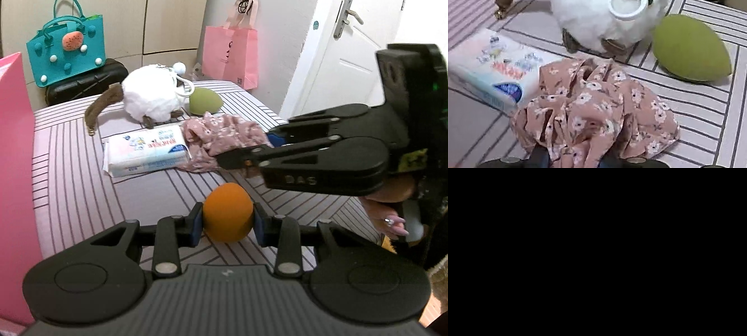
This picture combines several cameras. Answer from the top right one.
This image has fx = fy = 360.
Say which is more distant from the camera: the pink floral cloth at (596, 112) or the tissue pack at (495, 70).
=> The tissue pack.
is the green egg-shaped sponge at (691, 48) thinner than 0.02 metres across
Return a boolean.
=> False
